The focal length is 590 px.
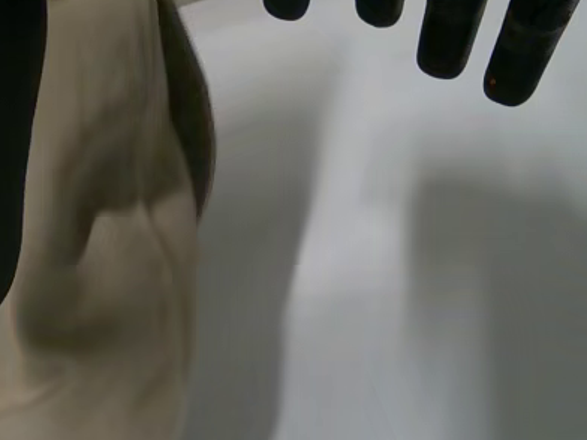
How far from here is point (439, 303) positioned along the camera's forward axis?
12.93 inches

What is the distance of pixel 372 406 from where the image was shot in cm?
29.8

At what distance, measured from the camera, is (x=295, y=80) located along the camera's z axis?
0.505m

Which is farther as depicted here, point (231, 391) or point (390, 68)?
point (390, 68)

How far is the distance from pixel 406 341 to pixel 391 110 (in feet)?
0.646

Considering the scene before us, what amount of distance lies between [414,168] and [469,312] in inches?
4.63

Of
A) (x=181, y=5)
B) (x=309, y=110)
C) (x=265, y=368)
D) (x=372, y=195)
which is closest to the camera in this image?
(x=265, y=368)

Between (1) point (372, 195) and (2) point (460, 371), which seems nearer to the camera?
(2) point (460, 371)

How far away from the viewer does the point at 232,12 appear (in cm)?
61.8

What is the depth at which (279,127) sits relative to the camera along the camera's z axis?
0.468m

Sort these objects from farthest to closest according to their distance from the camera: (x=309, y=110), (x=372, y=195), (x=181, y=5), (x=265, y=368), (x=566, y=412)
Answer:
(x=181, y=5) > (x=309, y=110) > (x=372, y=195) > (x=265, y=368) > (x=566, y=412)

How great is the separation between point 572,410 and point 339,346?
4.60 inches

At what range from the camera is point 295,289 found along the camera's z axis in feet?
1.180

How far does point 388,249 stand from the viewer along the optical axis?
362 mm

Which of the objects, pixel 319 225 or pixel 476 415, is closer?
pixel 476 415

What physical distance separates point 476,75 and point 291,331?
245mm

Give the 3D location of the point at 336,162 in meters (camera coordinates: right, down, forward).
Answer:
(0.030, -0.041, 0.426)

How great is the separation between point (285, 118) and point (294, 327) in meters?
0.194

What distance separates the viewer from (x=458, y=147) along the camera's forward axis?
1.324ft

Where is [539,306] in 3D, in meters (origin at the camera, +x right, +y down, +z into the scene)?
(0.128, 0.045, 0.312)

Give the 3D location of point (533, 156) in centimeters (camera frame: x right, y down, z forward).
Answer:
(15.2, -4.0, 38.2)

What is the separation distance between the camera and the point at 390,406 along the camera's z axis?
296 mm

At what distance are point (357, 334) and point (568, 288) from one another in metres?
0.113
